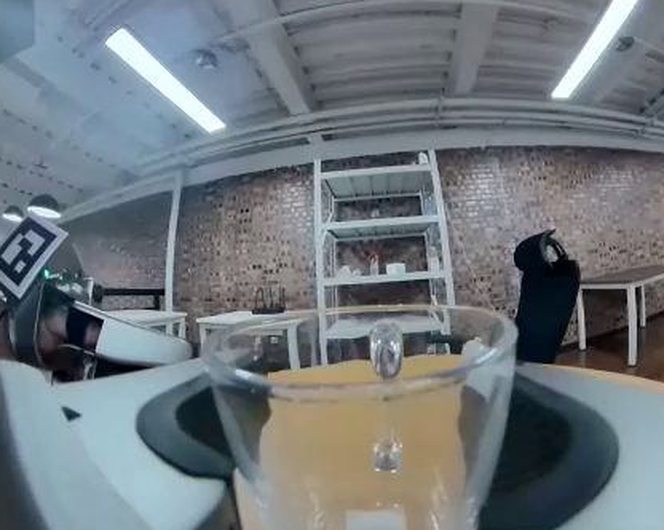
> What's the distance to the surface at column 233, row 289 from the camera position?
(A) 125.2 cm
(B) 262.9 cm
B
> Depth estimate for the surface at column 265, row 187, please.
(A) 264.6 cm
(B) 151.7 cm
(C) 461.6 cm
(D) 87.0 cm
A
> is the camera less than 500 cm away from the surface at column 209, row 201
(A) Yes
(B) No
A
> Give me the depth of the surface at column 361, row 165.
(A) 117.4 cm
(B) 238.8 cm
B
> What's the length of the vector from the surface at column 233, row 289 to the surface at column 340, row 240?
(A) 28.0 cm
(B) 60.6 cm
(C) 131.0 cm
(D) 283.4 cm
C
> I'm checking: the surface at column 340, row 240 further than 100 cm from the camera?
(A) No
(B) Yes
B
